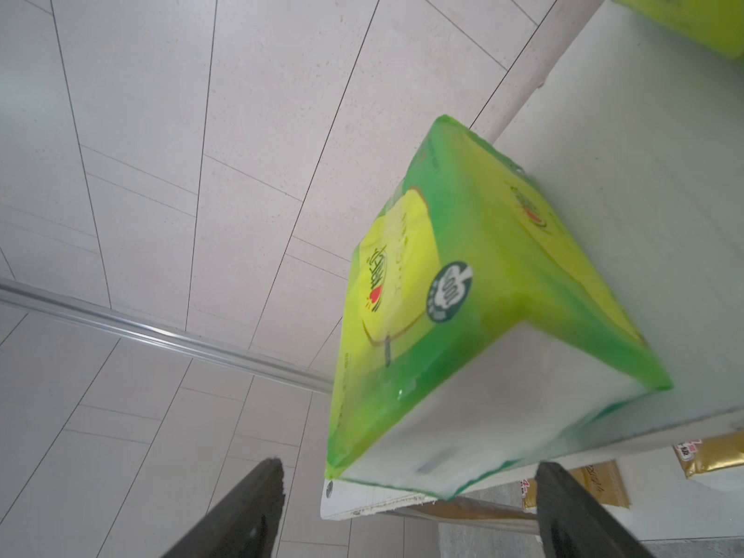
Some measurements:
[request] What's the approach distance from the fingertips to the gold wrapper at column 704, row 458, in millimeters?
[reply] 97
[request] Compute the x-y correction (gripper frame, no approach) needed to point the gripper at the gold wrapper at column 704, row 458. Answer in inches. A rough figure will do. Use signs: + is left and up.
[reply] [-9, -5]
